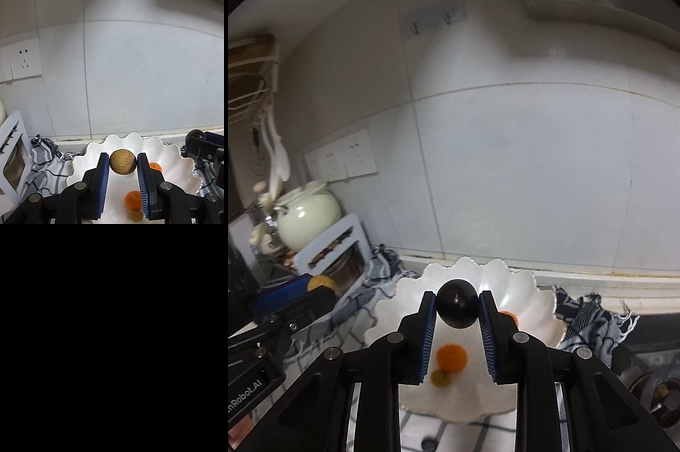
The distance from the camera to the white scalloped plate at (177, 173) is 330 millimeters.
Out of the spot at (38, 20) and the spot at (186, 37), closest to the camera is the spot at (38, 20).
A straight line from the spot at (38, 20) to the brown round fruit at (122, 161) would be 345 millimeters long.
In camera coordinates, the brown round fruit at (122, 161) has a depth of 118 millimeters.
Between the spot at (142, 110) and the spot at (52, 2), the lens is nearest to the spot at (52, 2).
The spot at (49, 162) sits 373 millimeters from the camera.
